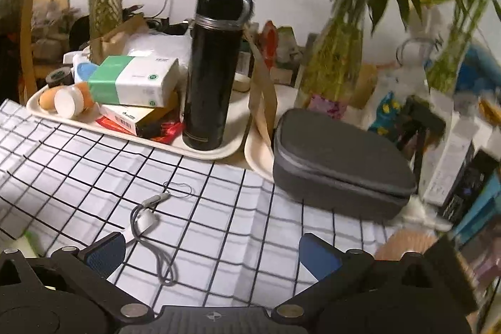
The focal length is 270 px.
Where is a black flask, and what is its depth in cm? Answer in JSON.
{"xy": [224, 9], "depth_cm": 26.3}
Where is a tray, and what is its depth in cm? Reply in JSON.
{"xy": [237, 115], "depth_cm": 47.3}
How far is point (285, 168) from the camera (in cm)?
31.4
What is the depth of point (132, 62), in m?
0.41
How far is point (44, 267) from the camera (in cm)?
7.4
